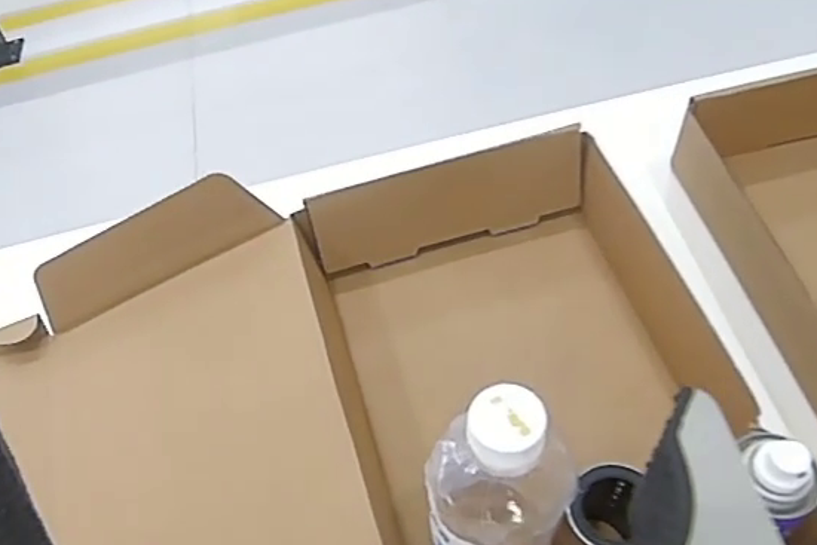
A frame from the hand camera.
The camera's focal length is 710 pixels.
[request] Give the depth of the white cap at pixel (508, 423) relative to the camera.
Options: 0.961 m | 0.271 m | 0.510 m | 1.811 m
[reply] 0.271 m
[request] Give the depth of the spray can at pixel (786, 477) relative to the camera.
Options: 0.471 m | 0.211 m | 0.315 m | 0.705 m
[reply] 0.315 m
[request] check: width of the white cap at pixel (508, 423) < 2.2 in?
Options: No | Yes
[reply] Yes
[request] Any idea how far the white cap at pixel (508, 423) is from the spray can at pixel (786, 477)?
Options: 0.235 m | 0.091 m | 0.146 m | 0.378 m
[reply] 0.146 m
